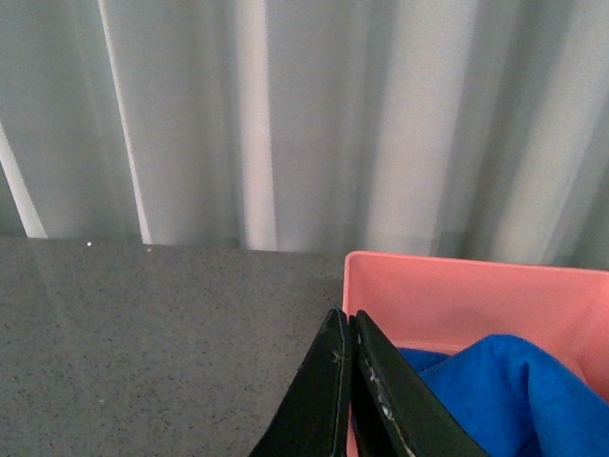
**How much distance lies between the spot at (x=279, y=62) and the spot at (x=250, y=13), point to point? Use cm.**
5.5 centimetres

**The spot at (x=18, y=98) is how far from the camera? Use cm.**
52.3 centimetres

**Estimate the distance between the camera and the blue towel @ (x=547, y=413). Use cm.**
32.4 centimetres

